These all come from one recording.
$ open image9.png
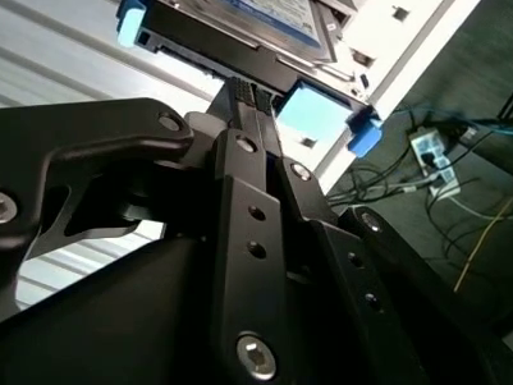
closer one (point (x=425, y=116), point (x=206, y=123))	point (x=206, y=123)
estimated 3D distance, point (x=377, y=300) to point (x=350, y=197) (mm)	1455
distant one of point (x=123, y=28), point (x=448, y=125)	point (x=448, y=125)
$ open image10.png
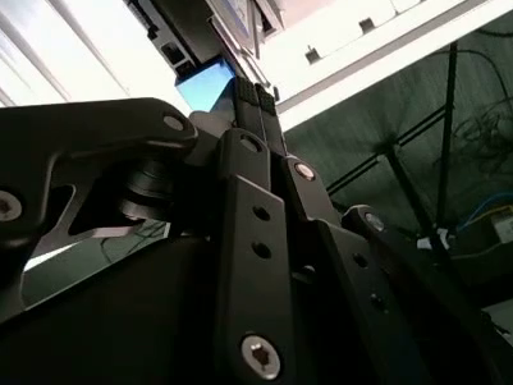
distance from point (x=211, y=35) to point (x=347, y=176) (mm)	1261
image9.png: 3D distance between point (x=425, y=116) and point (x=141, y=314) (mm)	1385
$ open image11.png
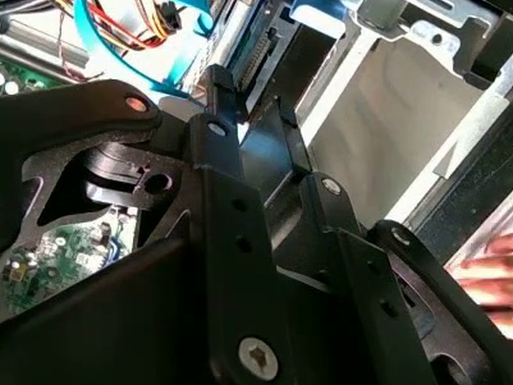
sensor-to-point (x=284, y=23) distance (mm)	157
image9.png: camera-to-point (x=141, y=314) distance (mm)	73
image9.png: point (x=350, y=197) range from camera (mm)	1524
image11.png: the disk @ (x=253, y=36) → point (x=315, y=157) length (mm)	176
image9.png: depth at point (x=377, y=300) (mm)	91
